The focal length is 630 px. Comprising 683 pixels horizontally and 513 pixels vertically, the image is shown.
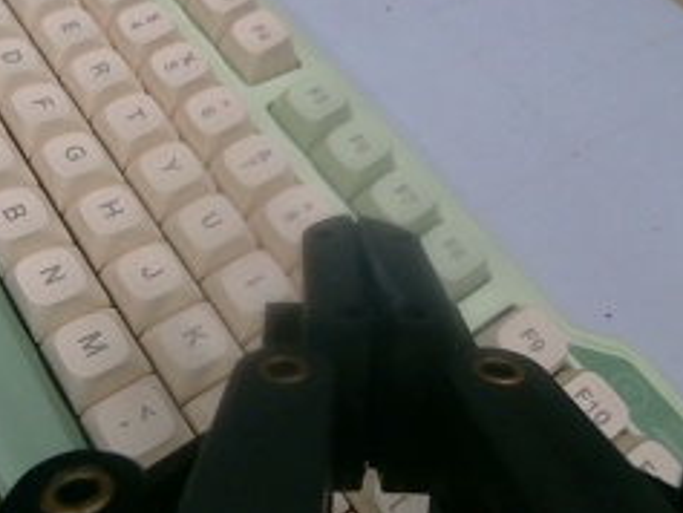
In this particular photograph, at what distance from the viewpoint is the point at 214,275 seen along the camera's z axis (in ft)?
0.473

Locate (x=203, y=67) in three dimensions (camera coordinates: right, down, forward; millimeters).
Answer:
(-38, -52, 171)

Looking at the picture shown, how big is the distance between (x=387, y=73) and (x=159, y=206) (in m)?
0.130

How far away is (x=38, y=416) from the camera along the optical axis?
0.389 feet

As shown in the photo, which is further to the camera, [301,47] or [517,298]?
[301,47]

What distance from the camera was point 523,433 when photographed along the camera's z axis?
6.4cm

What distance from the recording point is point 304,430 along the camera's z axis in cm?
6.3

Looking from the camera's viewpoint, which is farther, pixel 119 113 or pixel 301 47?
pixel 301 47

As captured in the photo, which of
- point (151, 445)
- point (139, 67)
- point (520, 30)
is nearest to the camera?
point (151, 445)

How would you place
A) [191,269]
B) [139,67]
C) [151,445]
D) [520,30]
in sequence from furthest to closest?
[520,30], [139,67], [191,269], [151,445]

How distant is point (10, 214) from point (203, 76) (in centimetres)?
6.3

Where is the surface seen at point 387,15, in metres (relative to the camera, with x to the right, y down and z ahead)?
(0.019, -0.103, 0.269)

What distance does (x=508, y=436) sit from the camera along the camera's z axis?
0.210 feet

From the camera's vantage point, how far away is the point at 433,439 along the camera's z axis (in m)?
0.080

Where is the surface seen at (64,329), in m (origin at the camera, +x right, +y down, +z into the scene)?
(-0.058, 0.015, 0.127)

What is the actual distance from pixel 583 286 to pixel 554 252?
15 millimetres

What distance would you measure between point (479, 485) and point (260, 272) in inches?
3.50

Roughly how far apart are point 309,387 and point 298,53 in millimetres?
144

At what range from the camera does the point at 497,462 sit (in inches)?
2.43

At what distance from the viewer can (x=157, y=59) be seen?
0.557 feet

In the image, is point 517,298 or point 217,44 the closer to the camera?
point 517,298

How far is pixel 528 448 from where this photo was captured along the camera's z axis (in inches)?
2.44

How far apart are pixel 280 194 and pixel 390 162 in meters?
0.032
